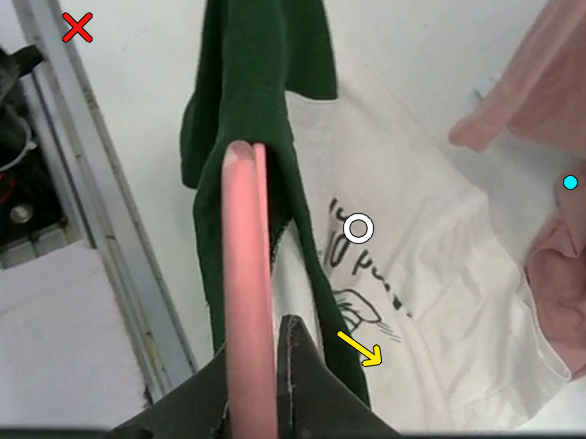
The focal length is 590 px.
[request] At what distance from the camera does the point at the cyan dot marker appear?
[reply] About 52.5 cm.
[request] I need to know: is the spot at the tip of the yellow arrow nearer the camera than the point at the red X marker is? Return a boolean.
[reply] True
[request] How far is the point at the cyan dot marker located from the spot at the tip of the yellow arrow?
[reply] About 23.9 cm.
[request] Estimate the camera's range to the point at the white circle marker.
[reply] About 52.9 cm.
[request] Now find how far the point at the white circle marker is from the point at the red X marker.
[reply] About 37.9 cm.
